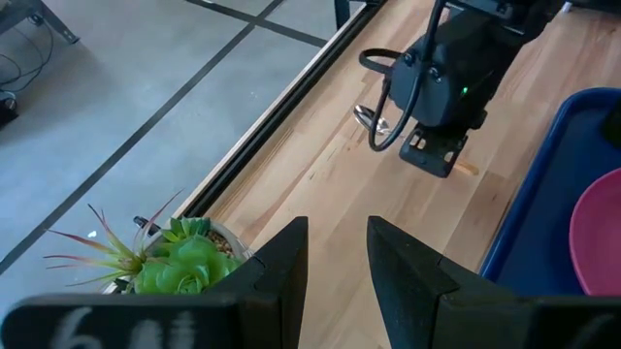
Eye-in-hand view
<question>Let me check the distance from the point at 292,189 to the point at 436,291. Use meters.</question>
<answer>Just about 0.427 meters.</answer>
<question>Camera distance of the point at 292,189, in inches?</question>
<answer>Close to 19.0 inches.</answer>
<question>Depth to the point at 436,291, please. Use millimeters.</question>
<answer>It's roughly 61 millimeters from the lens.</answer>
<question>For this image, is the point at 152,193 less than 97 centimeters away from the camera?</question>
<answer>No.</answer>
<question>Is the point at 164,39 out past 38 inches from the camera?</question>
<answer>Yes.</answer>
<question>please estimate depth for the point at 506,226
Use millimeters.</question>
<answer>Roughly 388 millimeters.</answer>
